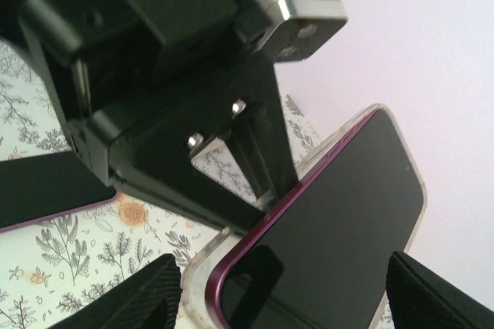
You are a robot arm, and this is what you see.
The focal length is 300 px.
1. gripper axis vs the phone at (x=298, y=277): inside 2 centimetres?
Yes
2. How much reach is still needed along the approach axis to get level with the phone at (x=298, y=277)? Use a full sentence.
The gripper's remaining advance to be level with the phone at (x=298, y=277) is 6 millimetres.
